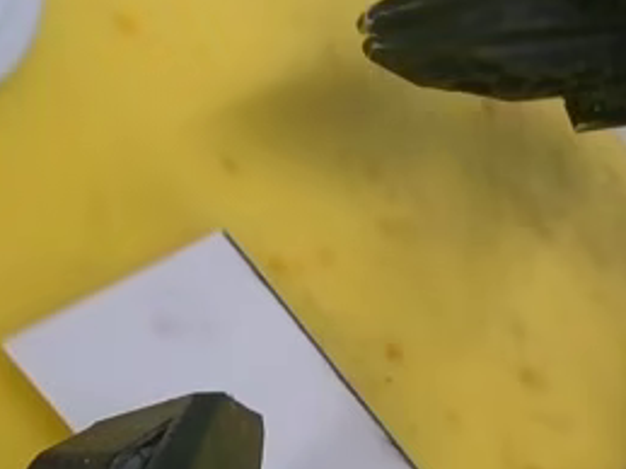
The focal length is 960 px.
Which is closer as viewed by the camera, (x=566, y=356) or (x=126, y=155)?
(x=126, y=155)

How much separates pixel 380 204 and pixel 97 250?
0.330 feet

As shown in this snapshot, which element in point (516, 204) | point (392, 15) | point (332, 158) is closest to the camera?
point (392, 15)

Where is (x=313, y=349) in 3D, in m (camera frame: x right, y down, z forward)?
(0.000, 0.026, 0.218)

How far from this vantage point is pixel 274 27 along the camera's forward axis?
0.299 m

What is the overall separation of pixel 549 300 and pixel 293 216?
108 millimetres

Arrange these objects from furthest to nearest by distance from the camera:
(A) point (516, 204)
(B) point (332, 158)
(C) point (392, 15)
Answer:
(A) point (516, 204) → (B) point (332, 158) → (C) point (392, 15)

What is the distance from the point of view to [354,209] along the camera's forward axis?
0.889 feet

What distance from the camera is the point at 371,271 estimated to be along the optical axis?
0.259 metres

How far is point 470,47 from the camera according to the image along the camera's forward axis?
0.218m

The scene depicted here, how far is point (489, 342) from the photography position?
0.911 ft

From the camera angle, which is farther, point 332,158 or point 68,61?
point 332,158

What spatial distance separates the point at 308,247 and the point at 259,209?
0.015m

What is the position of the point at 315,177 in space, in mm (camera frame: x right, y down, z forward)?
(1, -15, 267)

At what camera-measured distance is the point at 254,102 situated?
27.0 centimetres

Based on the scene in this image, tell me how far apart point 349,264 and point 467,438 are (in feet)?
0.181

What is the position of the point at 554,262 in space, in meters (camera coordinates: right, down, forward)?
(0.085, 0.009, 0.332)

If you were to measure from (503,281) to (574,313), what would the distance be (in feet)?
0.120

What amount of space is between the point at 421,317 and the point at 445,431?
35 millimetres

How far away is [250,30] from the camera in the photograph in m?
0.289

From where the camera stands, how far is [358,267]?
0.257m

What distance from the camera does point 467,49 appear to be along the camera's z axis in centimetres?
21.8
